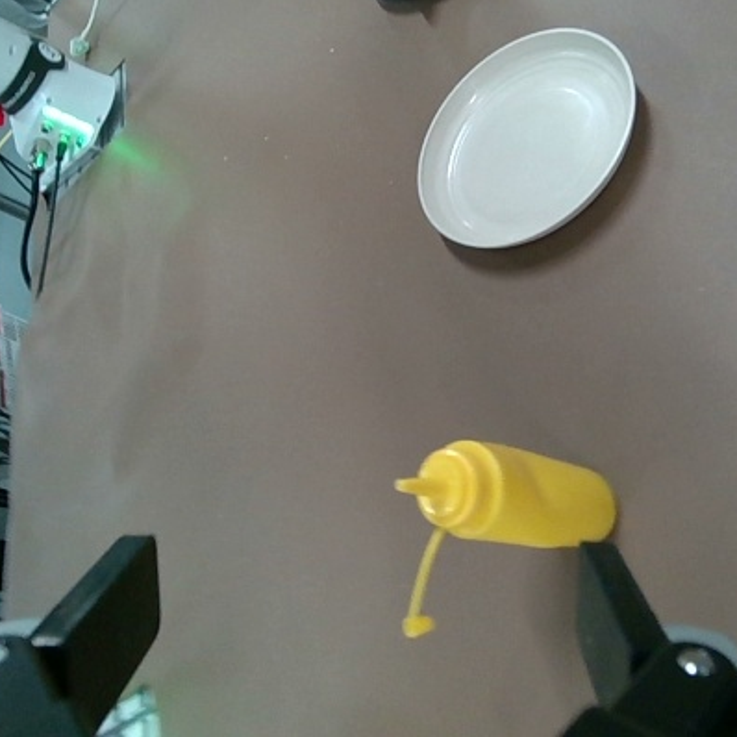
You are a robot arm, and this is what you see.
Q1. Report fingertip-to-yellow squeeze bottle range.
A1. 18.7 cm.

